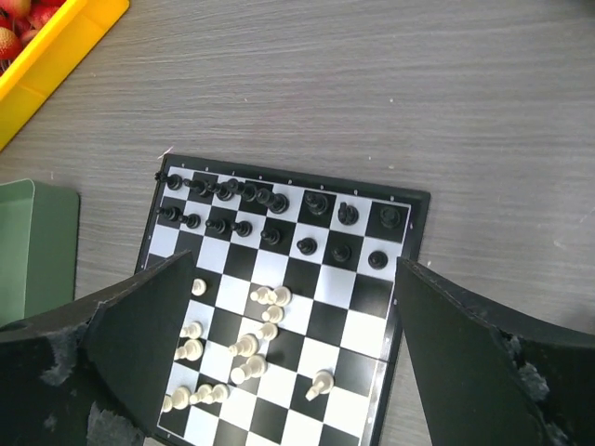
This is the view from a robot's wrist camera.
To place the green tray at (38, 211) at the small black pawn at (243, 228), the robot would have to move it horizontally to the right in the image.
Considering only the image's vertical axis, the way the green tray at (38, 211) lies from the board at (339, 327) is up.
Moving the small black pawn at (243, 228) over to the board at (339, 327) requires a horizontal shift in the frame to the right.
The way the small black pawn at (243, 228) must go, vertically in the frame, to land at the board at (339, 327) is down.
